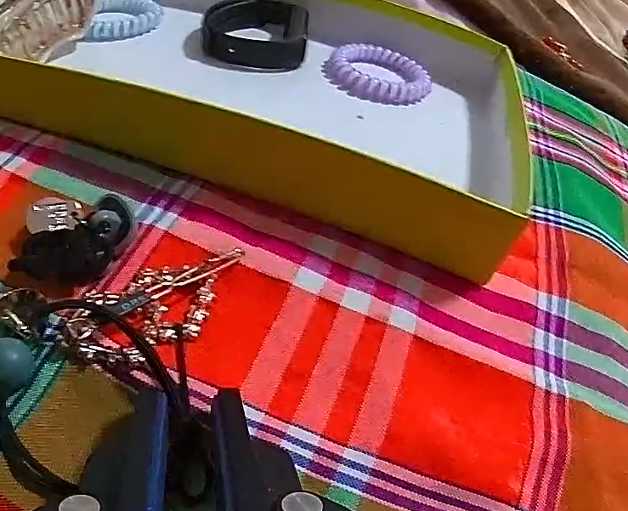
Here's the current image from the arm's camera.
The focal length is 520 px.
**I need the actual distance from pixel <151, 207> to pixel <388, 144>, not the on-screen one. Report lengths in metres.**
0.104 m or so.

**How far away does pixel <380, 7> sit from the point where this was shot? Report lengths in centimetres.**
Approximately 26.1 cm.

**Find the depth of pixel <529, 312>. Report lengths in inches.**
Around 6.8 in.

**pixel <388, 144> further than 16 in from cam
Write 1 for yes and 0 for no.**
0

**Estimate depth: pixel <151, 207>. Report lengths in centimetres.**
It's about 16.7 cm away.

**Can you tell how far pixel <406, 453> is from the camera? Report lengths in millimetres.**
Around 130 mm.

